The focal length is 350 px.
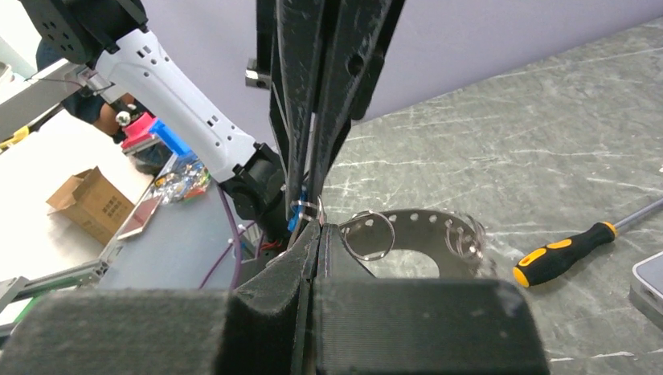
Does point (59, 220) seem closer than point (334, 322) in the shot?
No

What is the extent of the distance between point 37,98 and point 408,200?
0.782 meters

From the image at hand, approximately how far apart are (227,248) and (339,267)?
1.793ft

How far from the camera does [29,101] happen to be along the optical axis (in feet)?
2.349

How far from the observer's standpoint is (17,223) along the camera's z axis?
86.58 inches

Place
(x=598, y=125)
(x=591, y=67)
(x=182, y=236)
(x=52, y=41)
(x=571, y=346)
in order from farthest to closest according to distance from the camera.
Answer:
1. (x=182, y=236)
2. (x=591, y=67)
3. (x=598, y=125)
4. (x=52, y=41)
5. (x=571, y=346)

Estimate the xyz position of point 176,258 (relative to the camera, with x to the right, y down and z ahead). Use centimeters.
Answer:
(-29.1, 13.3, 65.9)

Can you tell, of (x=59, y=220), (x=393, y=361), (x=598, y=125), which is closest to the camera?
(x=393, y=361)

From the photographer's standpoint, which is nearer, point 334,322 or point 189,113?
point 334,322

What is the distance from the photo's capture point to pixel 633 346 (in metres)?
0.268

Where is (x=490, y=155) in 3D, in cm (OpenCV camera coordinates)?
(22.7, -4.6, 49.1)

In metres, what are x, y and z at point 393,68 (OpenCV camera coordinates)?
(0.120, -0.230, 0.671)

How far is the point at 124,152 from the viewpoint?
1376 mm

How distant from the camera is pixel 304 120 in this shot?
0.166m

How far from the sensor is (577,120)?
46.6cm

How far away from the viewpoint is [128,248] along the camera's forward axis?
0.785 meters

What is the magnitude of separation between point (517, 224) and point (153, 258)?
2.143ft

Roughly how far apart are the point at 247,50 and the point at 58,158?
2.607 metres

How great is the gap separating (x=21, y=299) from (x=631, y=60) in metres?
1.290

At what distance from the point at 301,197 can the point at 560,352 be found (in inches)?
10.69

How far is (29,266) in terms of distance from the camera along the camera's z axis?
7.148ft

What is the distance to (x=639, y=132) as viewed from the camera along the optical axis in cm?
40.6

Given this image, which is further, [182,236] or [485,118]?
[182,236]
